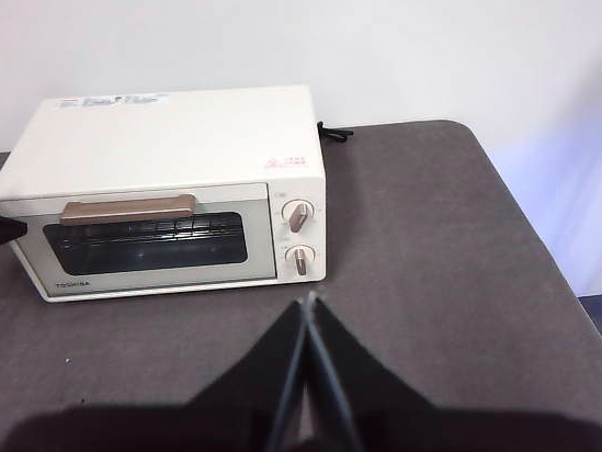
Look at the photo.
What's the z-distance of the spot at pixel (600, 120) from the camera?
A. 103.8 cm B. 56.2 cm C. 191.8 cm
A. 103.8 cm
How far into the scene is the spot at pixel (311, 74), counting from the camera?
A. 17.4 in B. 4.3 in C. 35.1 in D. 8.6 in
C. 35.1 in
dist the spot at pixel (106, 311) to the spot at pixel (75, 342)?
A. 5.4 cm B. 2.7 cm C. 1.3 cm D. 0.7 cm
A. 5.4 cm
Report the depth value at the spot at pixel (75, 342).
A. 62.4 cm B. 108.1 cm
A. 62.4 cm
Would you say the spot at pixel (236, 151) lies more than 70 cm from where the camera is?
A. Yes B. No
B. No
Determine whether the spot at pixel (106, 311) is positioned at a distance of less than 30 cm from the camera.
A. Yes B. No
B. No
